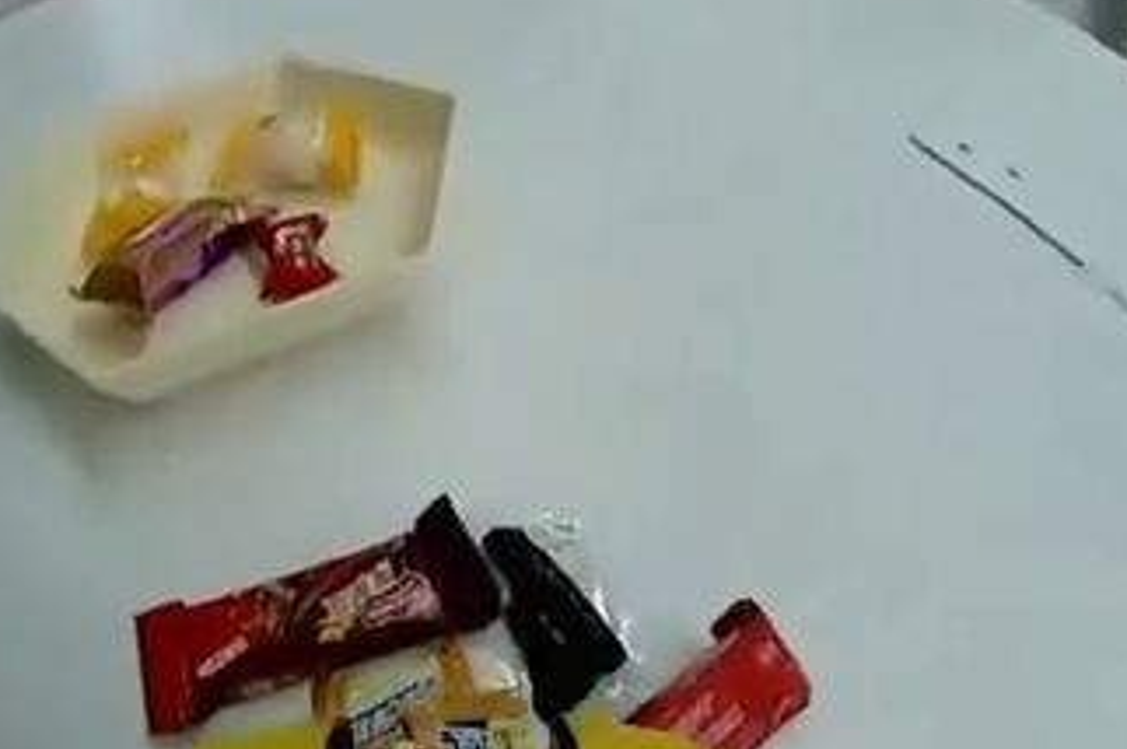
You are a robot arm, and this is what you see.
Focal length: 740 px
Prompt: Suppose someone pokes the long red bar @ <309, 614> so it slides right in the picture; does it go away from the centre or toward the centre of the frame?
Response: toward the centre

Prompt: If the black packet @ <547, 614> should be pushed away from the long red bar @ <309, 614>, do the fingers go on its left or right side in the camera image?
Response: left

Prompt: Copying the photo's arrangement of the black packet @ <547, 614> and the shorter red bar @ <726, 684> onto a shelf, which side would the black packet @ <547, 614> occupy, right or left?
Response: left

